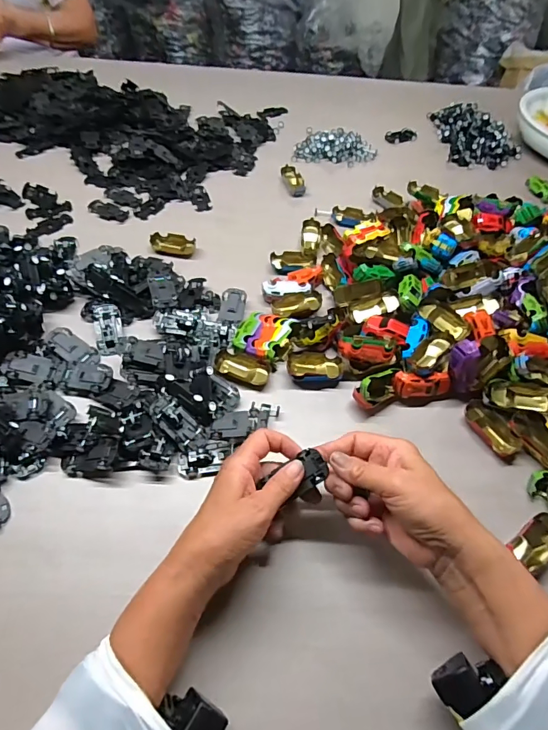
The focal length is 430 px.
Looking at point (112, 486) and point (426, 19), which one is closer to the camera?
point (112, 486)

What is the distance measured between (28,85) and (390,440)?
3.109 feet

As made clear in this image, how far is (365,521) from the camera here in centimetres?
34.9

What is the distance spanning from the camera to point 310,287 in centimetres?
55.3

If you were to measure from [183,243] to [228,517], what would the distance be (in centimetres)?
42.4

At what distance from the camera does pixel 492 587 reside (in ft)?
0.986

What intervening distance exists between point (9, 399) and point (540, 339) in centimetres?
57.2

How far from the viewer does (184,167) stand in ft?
2.351

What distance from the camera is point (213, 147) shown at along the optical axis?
29.41 inches

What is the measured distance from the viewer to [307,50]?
6.303 feet

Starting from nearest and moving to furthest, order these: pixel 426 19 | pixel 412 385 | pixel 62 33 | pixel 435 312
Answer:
pixel 412 385 → pixel 435 312 → pixel 62 33 → pixel 426 19

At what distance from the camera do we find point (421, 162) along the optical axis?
0.788 meters

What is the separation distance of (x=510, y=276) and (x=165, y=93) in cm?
75.5

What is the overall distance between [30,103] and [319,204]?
0.573 metres

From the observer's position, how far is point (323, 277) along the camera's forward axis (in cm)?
59.1

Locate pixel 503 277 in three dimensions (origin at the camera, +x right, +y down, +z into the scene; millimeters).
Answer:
(296, -112, 554)

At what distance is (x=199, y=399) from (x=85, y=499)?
0.141 metres

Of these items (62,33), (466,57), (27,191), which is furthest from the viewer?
(466,57)

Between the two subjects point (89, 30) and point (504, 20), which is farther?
point (504, 20)

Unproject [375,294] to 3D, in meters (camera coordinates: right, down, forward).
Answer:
(0.130, -0.090, 0.552)

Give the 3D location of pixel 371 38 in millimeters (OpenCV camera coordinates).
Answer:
(433, -1449, 1902)

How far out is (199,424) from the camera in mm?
443

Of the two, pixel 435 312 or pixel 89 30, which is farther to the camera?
pixel 89 30
